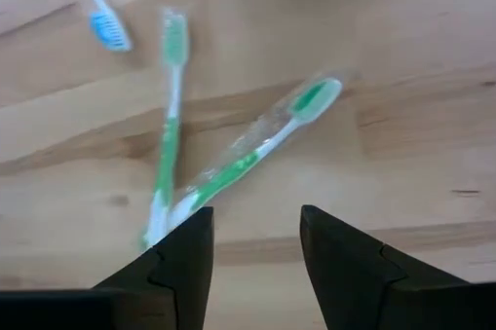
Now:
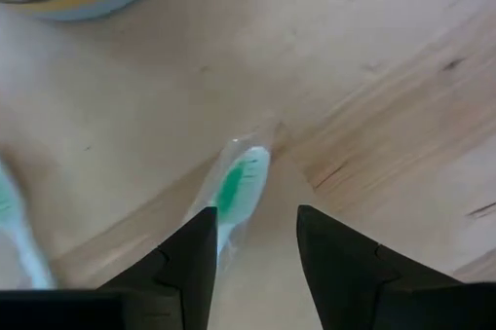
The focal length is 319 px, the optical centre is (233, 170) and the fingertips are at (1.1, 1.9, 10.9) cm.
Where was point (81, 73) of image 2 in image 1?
out of view
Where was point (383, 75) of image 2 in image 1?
[440, 72]
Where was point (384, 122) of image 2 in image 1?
[425, 103]
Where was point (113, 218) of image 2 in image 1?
[230, 91]
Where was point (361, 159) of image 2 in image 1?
[398, 120]
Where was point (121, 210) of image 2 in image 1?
[236, 88]
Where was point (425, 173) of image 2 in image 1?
[437, 149]
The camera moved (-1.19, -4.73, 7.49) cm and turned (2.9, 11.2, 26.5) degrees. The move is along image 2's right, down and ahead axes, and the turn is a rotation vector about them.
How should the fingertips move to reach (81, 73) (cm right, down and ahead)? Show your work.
Same point in image 1: out of view, so can't triangulate
Estimated depth ≈ 12.2 cm
Right of the camera = (x − centre x) × depth ÷ focal length = (81 − 233) × 12.2 ÷ 319 = -5.8 cm
Down from the camera = (y − centre y) × depth ÷ focal length = (73 − 170) × 12.2 ÷ 319 = -3.7 cm
From the fingertips = (right, down, depth) − fingertips = (-5.8, -3.7, 12.2) − (1.1, 1.9, 10.9) = (-6.9, -5.6, 1.3) cm
Is that point where the fingertips would close? no
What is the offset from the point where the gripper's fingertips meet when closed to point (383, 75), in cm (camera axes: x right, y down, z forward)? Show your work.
Same point in image 1: (440, 72)
Lens distortion: small
With the camera's turn undone = (440, 72) rotated by (-2.9, -11.2, -26.5) degrees = (306, 36)
Shift in x = 306 − 383 = -77 px
Pixels from centre = 306 − 233 = 73 px
Depth = (focal length × move right − pixels from centre × move ahead) ÷ shift = (319 × (-1.19) − 73 × 7.49) ÷ (-77) = (-379.61 − 546.77) ÷ (-77) = -926.38 ÷ (-77) = 12.0 cm
Right of the camera = (x − centre x) × depth ÷ focal length = (383 − 233) × 12.0 ÷ 319 = 5.6 cm
Down from the camera = (y − centre y) × depth ÷ focal length = (75 − 170) × 12.0 ÷ 319 = -3.6 cm
From the fingertips = (right, down, depth) − fingertips = (5.6, -3.6, 12.0) − (1.1, 1.9, 10.9) = (4.5, -5.5, 1.1) cm
Is that point where the fingertips would close? no
